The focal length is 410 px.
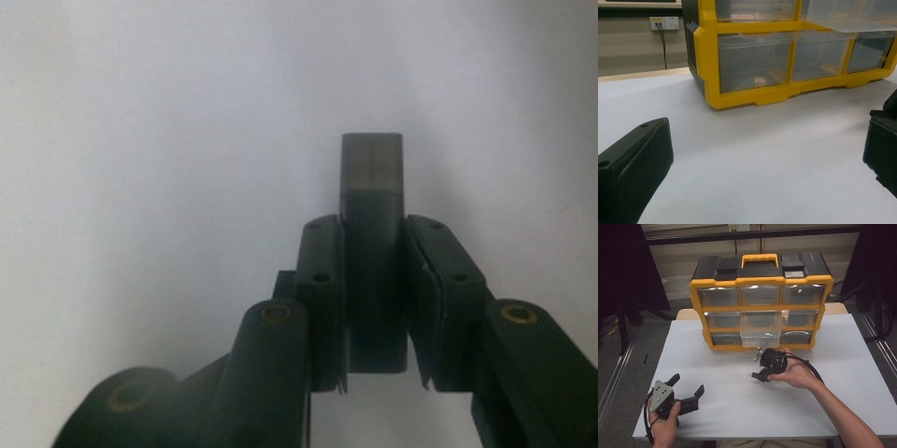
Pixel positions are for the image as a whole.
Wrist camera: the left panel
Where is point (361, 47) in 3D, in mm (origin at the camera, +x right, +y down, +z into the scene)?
(23, -66, 149)

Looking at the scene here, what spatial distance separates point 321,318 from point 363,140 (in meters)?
0.043

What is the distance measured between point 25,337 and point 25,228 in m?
0.039

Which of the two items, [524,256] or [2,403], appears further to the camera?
[2,403]

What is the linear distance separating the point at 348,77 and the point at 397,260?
8.4 centimetres

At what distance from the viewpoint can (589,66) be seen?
0.436 ft

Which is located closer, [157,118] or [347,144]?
[347,144]

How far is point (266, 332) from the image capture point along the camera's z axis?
64 mm

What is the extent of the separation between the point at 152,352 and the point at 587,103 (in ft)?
0.564

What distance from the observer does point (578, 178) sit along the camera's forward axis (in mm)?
127

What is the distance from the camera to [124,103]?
0.527ft

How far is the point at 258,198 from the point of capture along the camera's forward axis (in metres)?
0.145

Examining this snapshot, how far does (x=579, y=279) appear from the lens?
12.2 cm

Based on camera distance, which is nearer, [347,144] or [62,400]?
[347,144]

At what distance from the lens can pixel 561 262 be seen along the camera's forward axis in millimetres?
124

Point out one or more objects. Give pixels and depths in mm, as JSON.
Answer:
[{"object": "small dark block", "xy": [373, 187], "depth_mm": 90}]

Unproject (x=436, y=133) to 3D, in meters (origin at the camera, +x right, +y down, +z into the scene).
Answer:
(0.048, -0.032, 0.138)

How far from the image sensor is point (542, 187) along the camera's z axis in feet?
0.422
